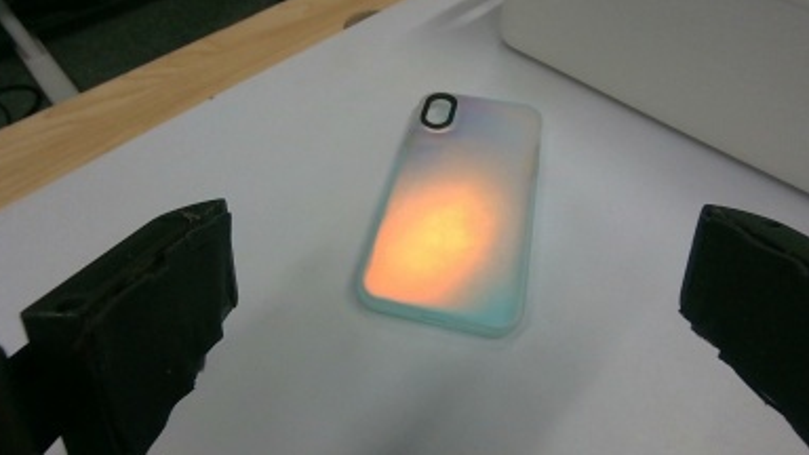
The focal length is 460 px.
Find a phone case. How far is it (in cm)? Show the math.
Pixel: (447, 258)
Opposite edges: (386, 195), (530, 226)
Span in the image = √((530 − 386)² + (226 − 195)²) = 147 px
Real span ≈ 7.5 cm
Distance = focal length × real span / span in the image = 460 × 7.5 / 147 = 23.5 cm
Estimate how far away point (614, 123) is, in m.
0.279
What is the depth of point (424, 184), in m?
0.244
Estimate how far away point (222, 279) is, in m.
0.082
